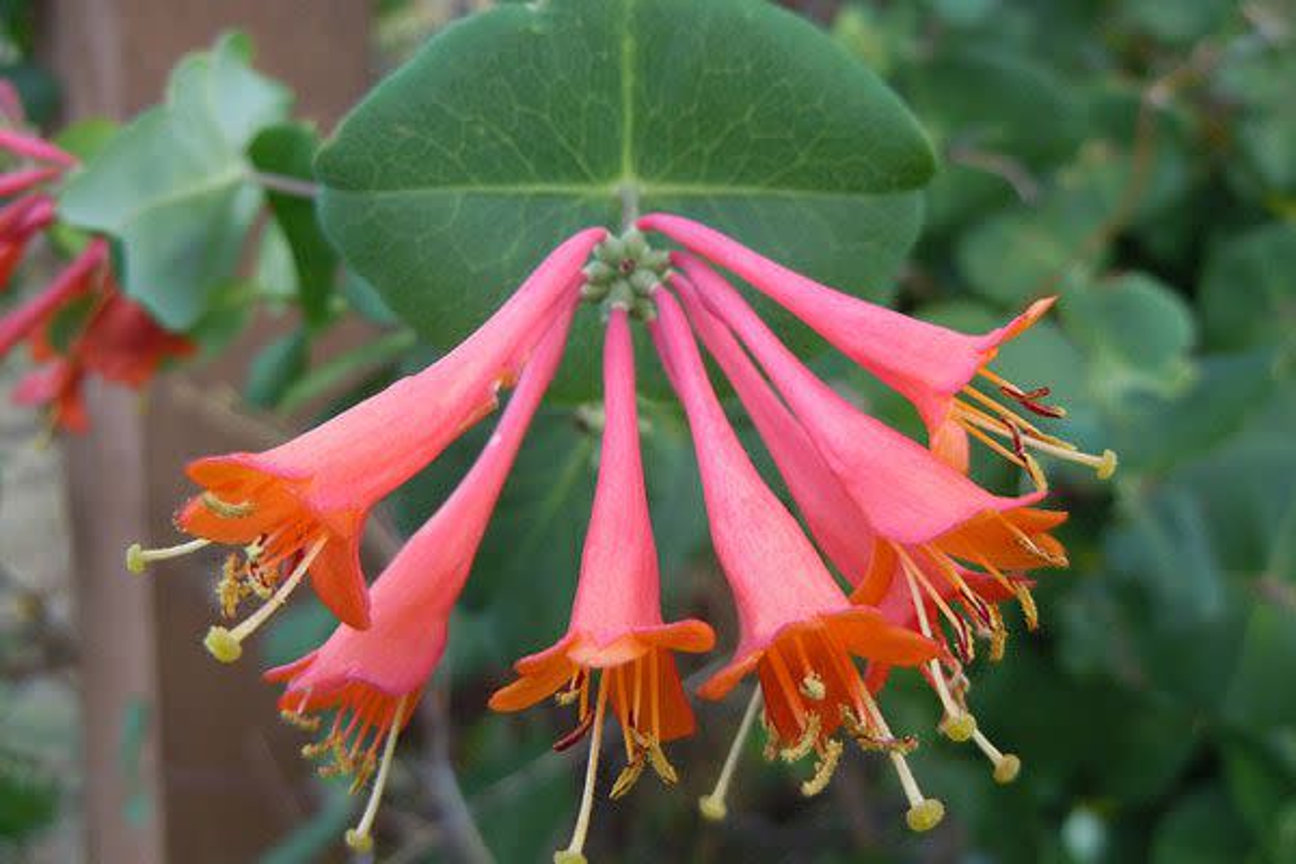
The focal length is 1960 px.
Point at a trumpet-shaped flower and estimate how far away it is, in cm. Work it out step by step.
Pixel: (409, 612)
Opposite edges: (322, 772), (569, 314)
Apparent size = √((569 − 322)² + (772 − 314)²) = 520 px
Real size ≈ 4.9 cm
Distance from the camera = focal length × real size ÷ apparent size = 1960 × 4.9 ÷ 520 = 18.5 cm
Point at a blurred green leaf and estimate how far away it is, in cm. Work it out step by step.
Pixel: (299, 212)
Opposite edges: (279, 126), (322, 320)
Apparent size = √((322 − 279)² + (320 − 126)²) = 199 px
Real size ≈ 2.4 cm
Distance from the camera = focal length × real size ÷ apparent size = 1960 × 2.4 ÷ 199 = 23.6 cm
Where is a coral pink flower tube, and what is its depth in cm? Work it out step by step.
Pixel: (776, 577)
Opposite edges: (659, 292), (841, 720)
Apparent size = √((841 − 659)² + (720 − 292)²) = 465 px
Real size ≈ 4.3 cm
Distance from the camera = focal length × real size ÷ apparent size = 1960 × 4.3 ÷ 465 = 18.1 cm
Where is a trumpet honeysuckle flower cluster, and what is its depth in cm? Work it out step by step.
Pixel: (776, 560)
Opposite edges: (128, 560), (1113, 465)
Apparent size = √((1113 − 128)² + (560 − 465)²) = 990 px
Real size ≈ 9.2 cm
Distance from the camera = focal length × real size ÷ apparent size = 1960 × 9.2 ÷ 990 = 18.2 cm
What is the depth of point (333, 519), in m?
0.173
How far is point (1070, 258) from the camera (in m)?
0.325
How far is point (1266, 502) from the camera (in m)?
0.295
